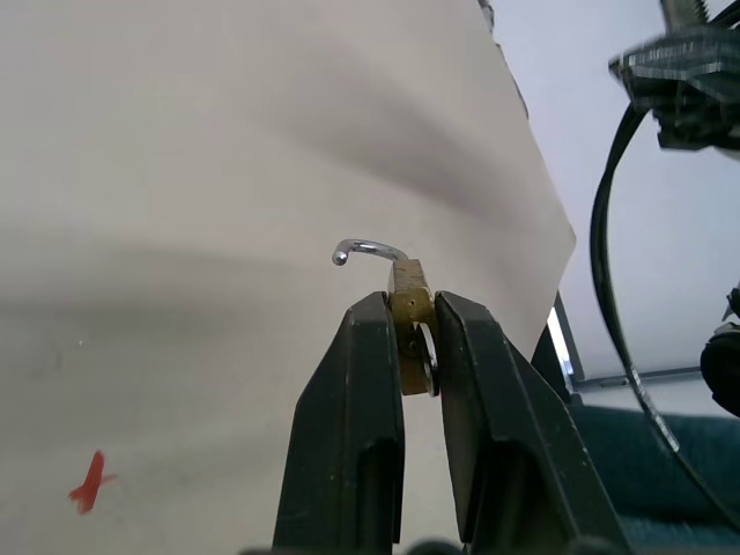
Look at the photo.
- What's the depth to the padlock at (409,310) (millimeters)?
= 95
- camera to pixel (464,525) distance pls
In millimeters, please.
= 69
- Please tell me the depth of pixel (476,316) as seen from the camera. In millimeters, please.
= 84
- Need depth of pixel (414,231) from the camera. In millimeters, please.
= 297
